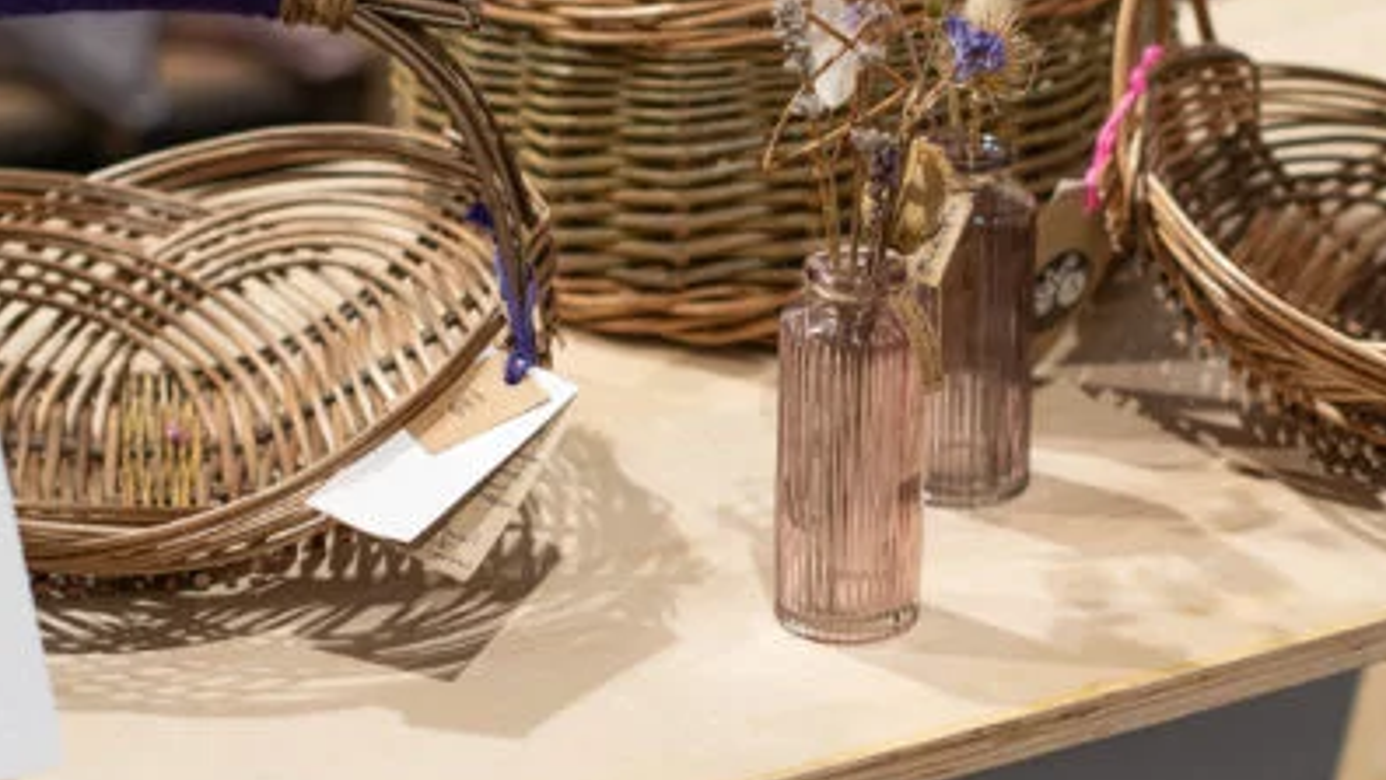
What depth does the camera see the clear ribbed glass vase at pixel (x=848, y=456) at?
about 1.84 m
For the log: distance between the point at (x=1328, y=187) and the clear ribbed glass vase at pixel (x=848, y=456)?
about 0.40 m
The point at (x=792, y=743) or the point at (x=1282, y=96), farther from camera?
the point at (x=1282, y=96)
How far off is the point at (x=1328, y=187) from whoever took this picture?
about 2.17 m
Depth to the point at (x=1202, y=131), please.
about 2.12 m
